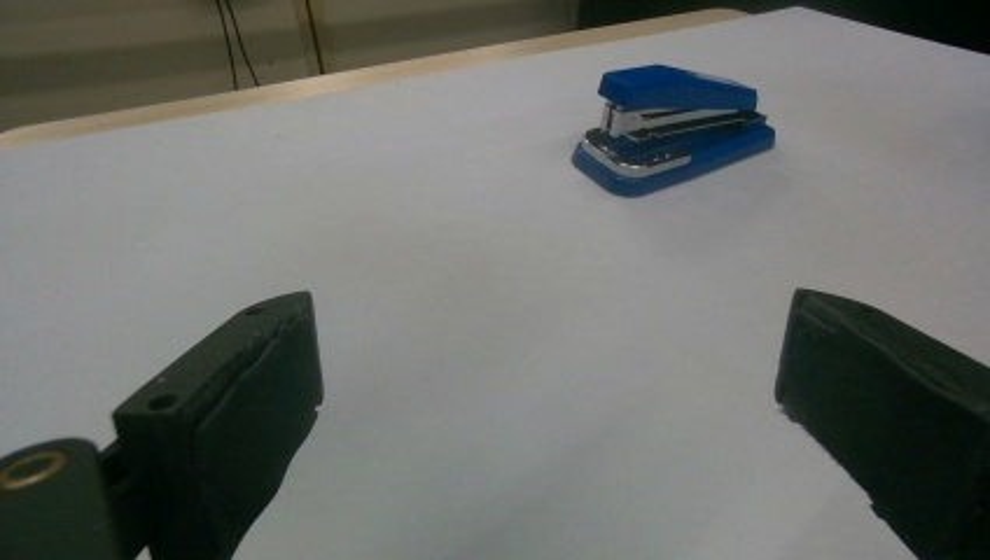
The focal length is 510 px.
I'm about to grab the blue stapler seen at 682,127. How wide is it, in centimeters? Looks like 6.5 cm.
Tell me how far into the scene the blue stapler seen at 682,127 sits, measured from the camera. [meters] The camera is 0.296 m from the blue stapler seen at 682,127.
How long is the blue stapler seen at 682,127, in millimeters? Roughly 117 mm at its longest.
